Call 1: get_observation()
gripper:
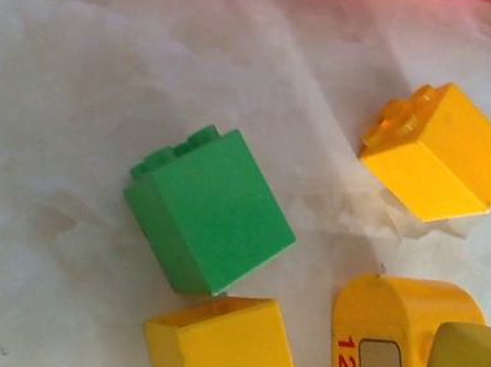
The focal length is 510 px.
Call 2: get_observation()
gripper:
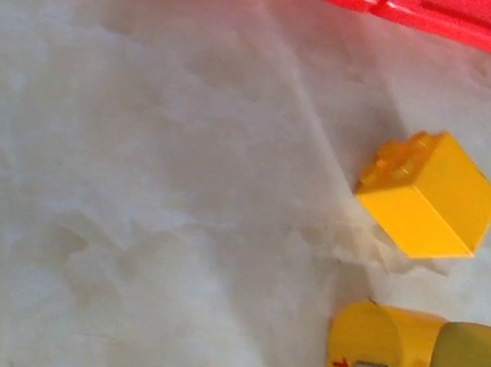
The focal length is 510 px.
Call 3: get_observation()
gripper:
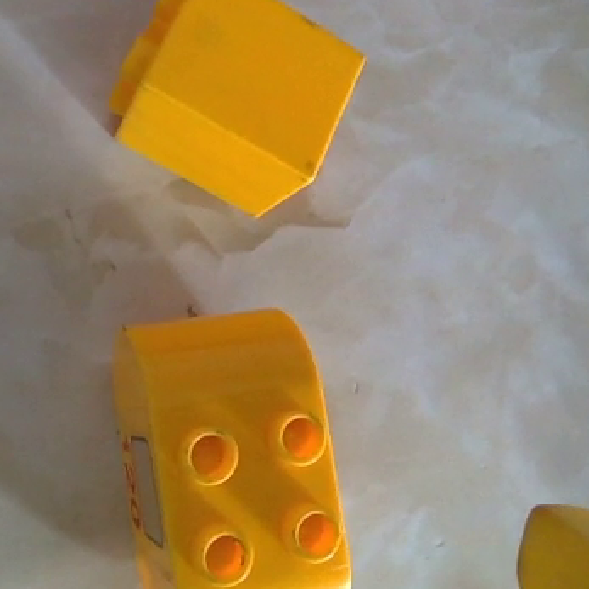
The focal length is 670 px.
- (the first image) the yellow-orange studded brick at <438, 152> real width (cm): 5.3
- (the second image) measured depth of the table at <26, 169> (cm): 16.6
